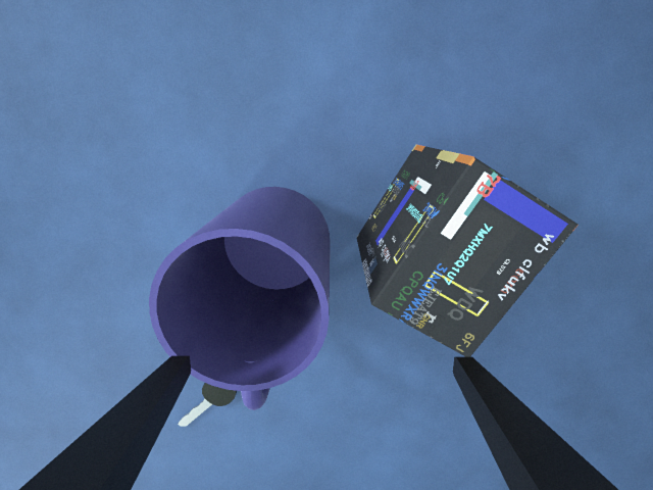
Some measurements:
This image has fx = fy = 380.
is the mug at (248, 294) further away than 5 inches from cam yes
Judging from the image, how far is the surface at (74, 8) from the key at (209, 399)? approx. 10.4 inches
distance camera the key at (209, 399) approx. 11.2 inches
